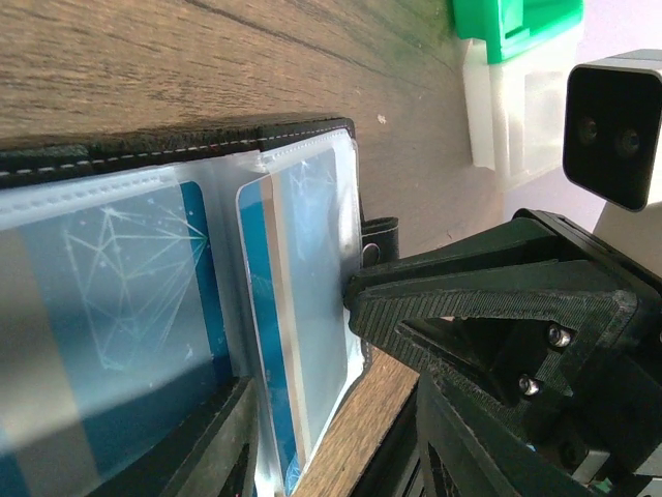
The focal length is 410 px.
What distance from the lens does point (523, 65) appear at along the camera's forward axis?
278 millimetres

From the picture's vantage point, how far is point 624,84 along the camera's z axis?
0.118 metres

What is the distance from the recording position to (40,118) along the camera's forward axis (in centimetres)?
6.3

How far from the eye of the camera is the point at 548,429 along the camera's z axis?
0.133m

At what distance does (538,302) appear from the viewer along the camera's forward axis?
118 millimetres

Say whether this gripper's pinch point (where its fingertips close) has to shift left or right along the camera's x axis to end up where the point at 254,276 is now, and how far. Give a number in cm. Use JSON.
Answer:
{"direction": "left", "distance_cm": 1.8}

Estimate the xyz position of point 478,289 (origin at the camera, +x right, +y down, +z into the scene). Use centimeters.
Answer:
(4.3, 1.1, 12.2)

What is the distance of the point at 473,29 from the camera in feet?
0.889

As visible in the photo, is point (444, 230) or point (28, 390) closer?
point (28, 390)

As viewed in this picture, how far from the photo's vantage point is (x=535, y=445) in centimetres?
13.7

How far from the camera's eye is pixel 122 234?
62mm

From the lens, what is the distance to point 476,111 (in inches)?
12.71

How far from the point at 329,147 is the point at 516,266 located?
0.071 meters

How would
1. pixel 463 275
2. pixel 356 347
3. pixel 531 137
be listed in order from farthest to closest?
pixel 531 137 → pixel 356 347 → pixel 463 275

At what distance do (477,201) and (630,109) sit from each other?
0.301 metres

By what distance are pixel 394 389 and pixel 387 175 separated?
115 millimetres

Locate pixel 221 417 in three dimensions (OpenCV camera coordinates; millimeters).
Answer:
(-20, 29, 71)

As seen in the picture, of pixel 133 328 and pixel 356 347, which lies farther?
pixel 356 347

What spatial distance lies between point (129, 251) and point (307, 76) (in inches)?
3.49

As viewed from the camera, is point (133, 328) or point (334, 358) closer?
point (133, 328)

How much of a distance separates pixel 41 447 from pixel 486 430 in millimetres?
64

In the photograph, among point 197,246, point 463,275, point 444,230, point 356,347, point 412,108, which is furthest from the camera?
point 444,230

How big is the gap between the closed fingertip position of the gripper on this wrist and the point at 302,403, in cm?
2.1

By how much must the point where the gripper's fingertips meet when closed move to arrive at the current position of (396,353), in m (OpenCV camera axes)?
(0.020, -0.001, 0.039)

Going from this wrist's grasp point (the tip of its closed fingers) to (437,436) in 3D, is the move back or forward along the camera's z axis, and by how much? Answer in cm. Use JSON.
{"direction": "back", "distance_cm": 1.7}

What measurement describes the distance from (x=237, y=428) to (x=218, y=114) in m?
0.069

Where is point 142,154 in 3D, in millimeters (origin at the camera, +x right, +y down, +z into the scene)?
(-36, -18, 75)
